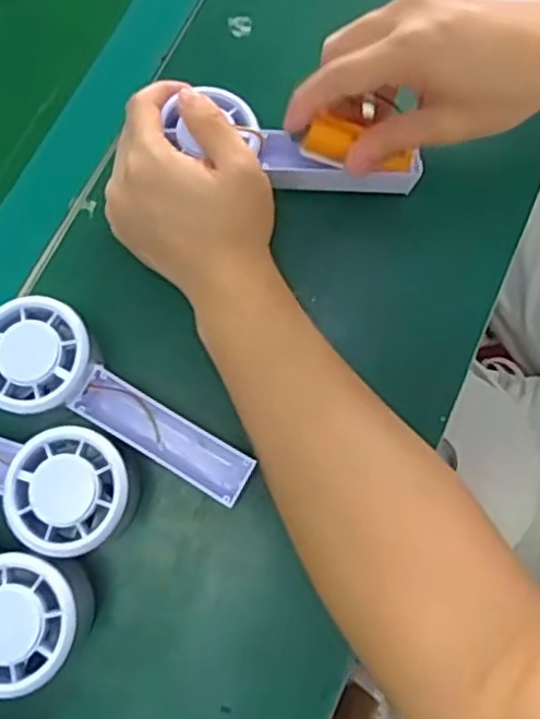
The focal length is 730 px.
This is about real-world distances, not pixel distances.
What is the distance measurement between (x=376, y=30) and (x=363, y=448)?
199 millimetres

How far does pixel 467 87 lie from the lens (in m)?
0.327

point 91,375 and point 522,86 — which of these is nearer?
point 522,86

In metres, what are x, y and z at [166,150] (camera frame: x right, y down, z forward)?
(-0.052, -0.105, 0.349)

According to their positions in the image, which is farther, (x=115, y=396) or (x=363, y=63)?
(x=115, y=396)

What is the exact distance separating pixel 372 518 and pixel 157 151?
0.199 m

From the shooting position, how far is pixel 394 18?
0.329 m

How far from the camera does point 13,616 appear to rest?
1.106 ft

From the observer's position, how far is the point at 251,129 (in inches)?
14.89

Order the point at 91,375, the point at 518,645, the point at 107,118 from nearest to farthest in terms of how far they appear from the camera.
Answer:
the point at 518,645 < the point at 91,375 < the point at 107,118

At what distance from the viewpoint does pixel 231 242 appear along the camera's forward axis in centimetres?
36.4

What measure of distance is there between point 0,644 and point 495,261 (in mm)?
344

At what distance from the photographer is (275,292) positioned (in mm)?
375

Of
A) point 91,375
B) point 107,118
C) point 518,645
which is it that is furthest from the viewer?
point 107,118

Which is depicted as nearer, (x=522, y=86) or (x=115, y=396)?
(x=522, y=86)

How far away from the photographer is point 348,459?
34.2cm

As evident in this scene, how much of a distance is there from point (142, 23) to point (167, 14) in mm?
19

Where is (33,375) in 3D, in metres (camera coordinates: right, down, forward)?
(-0.117, 0.007, 0.354)

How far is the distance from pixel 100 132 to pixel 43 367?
0.178 meters

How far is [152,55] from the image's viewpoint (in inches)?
17.97

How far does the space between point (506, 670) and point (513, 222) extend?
0.264 meters

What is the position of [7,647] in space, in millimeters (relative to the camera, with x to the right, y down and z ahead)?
(-118, 125, 336)

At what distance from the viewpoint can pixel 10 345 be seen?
1.163ft
